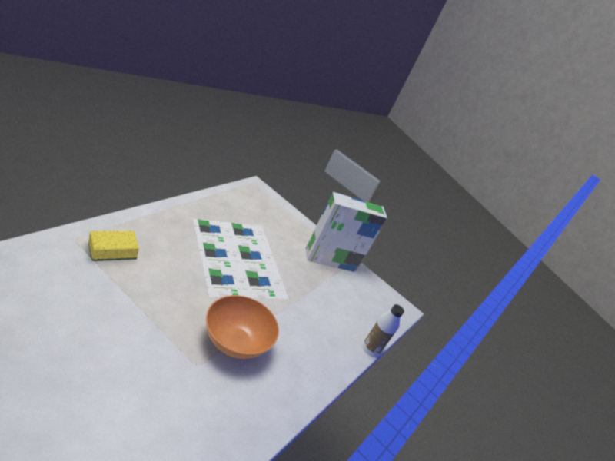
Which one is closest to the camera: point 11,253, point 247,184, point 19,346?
point 19,346

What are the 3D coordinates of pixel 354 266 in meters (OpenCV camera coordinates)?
(0.139, 0.109, 1.421)

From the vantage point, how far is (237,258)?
4.219ft

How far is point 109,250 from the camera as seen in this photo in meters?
1.09

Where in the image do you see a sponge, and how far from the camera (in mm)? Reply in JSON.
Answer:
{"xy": [113, 245], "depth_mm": 1102}

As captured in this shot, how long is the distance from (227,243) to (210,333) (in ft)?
1.24

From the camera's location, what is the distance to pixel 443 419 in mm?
2369

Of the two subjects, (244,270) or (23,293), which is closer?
(23,293)

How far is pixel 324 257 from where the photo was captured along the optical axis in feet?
4.55

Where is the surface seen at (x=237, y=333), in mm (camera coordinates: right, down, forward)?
(-159, 233, 1081)

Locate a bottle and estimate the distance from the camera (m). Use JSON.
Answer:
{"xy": [383, 331], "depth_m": 1.138}

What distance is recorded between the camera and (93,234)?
1.10 m

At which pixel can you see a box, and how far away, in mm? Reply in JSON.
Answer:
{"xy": [345, 232], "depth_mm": 1339}

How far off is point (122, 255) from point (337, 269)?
603 mm

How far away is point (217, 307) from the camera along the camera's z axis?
3.511ft

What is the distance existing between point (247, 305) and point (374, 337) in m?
0.32

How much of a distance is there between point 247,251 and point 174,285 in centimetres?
25.8

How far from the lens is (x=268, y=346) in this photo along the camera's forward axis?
103.7 centimetres

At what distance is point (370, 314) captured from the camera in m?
1.31

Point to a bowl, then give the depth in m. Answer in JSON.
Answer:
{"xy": [241, 326], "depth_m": 1.098}

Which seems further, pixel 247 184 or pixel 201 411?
pixel 247 184
